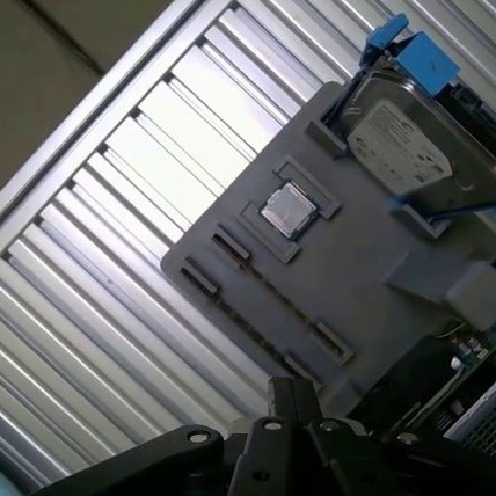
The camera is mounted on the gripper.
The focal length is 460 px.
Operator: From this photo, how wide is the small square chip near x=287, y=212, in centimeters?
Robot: About 3.5cm
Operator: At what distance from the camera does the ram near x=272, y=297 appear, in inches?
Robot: About 14.5in
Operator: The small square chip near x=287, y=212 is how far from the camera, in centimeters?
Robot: About 35.4cm
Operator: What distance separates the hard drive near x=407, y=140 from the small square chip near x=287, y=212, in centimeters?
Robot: About 11.4cm
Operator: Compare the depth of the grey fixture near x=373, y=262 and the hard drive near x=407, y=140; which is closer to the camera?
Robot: The hard drive
